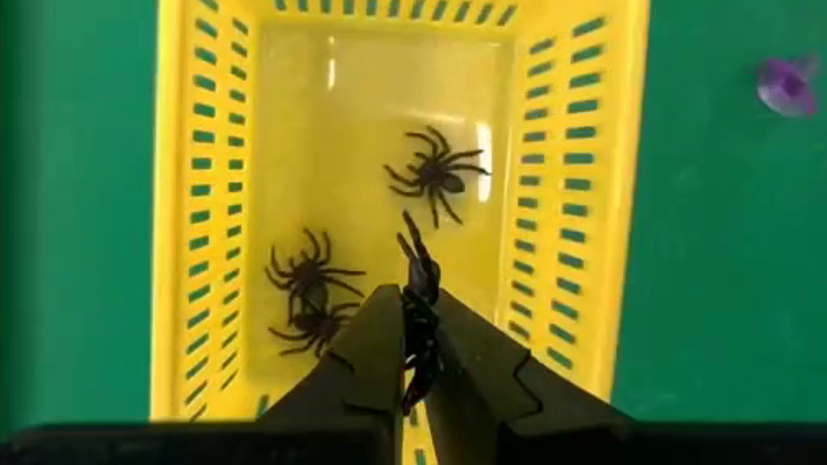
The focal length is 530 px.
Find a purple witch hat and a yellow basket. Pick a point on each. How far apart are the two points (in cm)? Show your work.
Purple witch hat: pixel (785, 78), depth ≈ 18.4 cm
Yellow basket: pixel (362, 28), depth ≈ 17.4 cm
Offset across the image ≈ 14.8 cm
Depth offset = 18.4 - 17.4 = 1.0 cm
Total distance = √(offset across the image² + depth offset²) = √(14.8² + 1.0²) = 14.8 cm
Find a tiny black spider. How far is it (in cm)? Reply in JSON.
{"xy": [318, 324], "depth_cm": 18.1}
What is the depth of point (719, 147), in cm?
18.6
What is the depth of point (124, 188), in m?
0.18
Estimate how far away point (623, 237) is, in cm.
13.0
